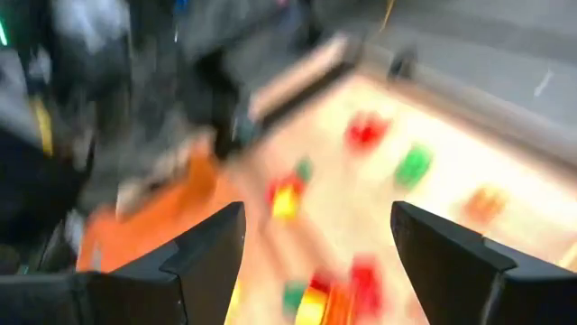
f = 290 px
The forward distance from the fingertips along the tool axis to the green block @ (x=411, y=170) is 12.5 in.
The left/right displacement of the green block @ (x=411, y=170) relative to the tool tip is 6.6 in to the right.
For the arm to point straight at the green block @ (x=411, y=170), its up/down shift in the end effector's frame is 4.4 in down.
